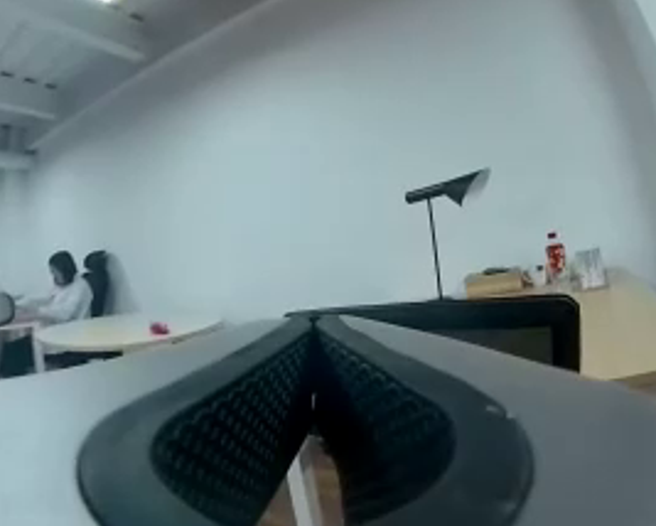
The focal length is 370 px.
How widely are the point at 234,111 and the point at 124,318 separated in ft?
4.956

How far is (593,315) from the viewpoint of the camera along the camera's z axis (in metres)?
0.983

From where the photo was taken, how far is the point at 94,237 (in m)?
3.349

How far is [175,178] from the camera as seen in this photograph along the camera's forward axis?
104.68 inches

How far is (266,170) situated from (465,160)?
3.905ft

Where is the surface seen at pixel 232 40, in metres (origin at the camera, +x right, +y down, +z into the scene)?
(-0.691, -1.529, 2.230)

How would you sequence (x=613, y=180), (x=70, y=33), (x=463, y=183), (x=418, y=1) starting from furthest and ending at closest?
1. (x=70, y=33)
2. (x=418, y=1)
3. (x=613, y=180)
4. (x=463, y=183)

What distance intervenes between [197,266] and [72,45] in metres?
2.504

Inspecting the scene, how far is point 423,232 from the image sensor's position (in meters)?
1.847

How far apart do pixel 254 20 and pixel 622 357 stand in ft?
8.488

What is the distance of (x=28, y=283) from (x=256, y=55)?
15.176 ft

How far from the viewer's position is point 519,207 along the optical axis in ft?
5.287

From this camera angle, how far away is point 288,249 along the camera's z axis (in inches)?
88.29

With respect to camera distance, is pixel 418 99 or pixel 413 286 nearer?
pixel 418 99

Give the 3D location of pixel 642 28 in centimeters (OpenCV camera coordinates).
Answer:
(131.3, -82.4, 103.7)

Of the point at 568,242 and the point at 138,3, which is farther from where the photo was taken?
the point at 138,3

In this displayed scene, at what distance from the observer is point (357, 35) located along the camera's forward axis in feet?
5.920

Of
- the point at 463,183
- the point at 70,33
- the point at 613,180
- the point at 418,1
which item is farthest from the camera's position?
the point at 70,33

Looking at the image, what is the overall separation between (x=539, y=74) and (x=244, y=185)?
1822 mm

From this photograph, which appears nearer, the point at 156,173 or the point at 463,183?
the point at 463,183

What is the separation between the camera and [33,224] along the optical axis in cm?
420.1

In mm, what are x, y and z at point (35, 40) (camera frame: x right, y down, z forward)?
(-2770, -1838, 2442)

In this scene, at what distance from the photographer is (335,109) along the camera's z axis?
1949mm
